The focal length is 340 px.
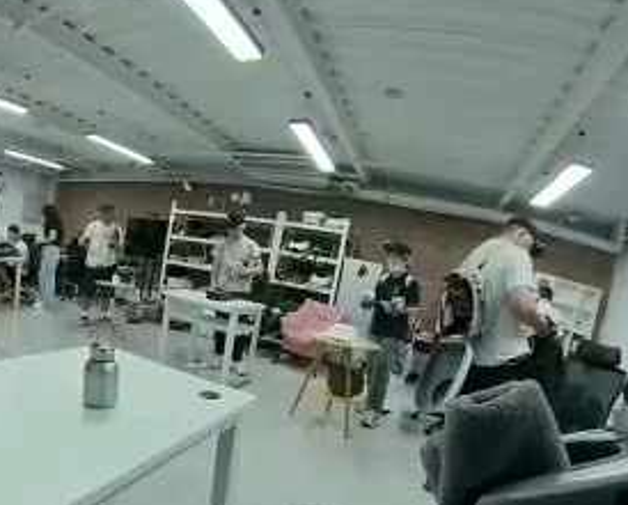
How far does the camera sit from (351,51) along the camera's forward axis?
2650 mm

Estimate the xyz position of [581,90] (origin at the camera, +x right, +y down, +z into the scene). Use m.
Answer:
(1.769, -1.192, 2.020)

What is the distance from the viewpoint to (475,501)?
0.361 ft

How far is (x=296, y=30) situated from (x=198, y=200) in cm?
360.1

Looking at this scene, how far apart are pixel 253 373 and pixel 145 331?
1.832m

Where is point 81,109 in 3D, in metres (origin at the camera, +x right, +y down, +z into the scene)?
(-3.028, -2.049, 4.154)

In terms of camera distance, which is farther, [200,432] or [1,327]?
[1,327]

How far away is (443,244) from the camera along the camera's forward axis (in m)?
4.654

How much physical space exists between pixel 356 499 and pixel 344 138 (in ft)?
11.326

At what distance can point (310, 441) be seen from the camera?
2.166 metres

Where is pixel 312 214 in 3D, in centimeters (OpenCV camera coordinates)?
(-1.7, -54.5, 504.1)

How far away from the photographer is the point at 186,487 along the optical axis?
53.81 inches

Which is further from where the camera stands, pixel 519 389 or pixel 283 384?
pixel 283 384

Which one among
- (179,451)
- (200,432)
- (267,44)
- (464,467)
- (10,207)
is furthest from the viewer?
(10,207)

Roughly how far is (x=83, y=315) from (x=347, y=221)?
3810 mm

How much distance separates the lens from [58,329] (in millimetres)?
3518

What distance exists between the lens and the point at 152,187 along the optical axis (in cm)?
544.4

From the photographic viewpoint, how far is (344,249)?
4.819m

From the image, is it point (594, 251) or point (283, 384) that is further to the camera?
point (594, 251)

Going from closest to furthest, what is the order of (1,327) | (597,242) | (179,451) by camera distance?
(179,451) → (1,327) → (597,242)

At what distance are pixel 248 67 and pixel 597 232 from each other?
4.656 meters

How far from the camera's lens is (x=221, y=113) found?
13.656 ft

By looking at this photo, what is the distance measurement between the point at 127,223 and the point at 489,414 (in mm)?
6033
